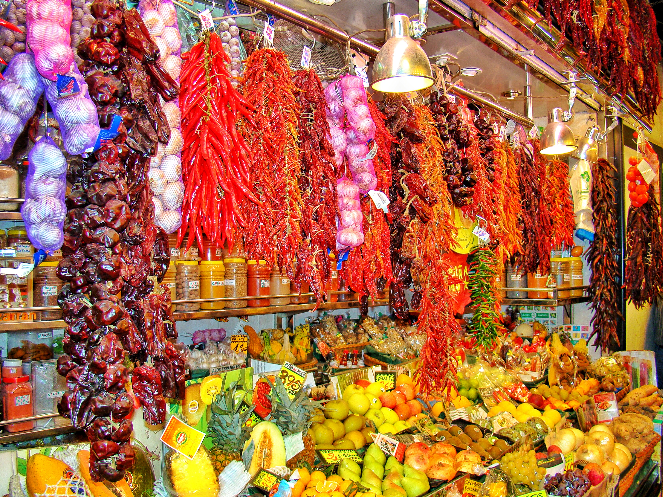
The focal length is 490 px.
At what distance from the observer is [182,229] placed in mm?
1841

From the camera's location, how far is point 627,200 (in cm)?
569

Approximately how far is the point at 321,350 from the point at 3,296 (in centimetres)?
240

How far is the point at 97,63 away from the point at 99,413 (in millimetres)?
994

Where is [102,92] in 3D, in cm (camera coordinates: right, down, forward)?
(-65, -44, 139)

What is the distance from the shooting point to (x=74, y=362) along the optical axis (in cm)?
133

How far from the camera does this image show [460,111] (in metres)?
3.04

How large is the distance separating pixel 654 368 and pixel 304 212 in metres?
4.69

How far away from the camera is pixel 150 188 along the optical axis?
1.57 metres

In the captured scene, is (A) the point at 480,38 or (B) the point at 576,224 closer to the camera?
(A) the point at 480,38

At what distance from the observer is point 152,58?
5.01ft

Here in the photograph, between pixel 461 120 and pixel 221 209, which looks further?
pixel 461 120

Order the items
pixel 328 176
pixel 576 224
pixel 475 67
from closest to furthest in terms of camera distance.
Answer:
pixel 328 176 → pixel 475 67 → pixel 576 224

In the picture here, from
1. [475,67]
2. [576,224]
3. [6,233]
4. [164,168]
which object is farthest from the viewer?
[576,224]

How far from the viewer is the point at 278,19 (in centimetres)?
259

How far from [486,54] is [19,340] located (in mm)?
3759

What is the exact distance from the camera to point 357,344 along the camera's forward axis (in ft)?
14.5

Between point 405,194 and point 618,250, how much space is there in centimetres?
401

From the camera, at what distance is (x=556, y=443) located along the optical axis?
332cm

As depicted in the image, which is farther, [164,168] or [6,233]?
[6,233]

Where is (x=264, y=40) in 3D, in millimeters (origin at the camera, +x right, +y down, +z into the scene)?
(-283, -882, 2068)

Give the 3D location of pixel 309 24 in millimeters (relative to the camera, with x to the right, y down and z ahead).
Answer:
(-101, -1023, 2227)

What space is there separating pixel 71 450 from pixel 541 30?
11.8 feet
